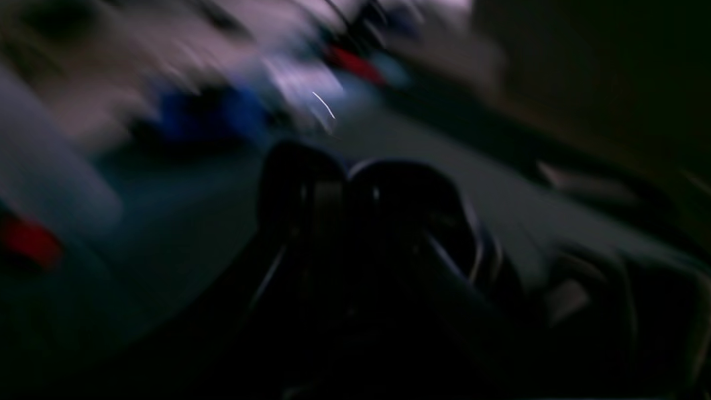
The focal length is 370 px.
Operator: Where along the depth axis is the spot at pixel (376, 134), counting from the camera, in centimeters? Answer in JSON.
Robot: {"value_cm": 45.7}
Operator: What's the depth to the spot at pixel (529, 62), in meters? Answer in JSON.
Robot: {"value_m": 0.548}
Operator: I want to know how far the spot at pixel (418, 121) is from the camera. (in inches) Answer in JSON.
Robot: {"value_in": 18.9}
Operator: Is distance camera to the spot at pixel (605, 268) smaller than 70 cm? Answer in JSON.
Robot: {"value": true}
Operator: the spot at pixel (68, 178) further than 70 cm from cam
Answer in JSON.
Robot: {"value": false}
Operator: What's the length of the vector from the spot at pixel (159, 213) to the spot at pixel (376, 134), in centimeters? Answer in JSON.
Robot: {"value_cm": 25.9}
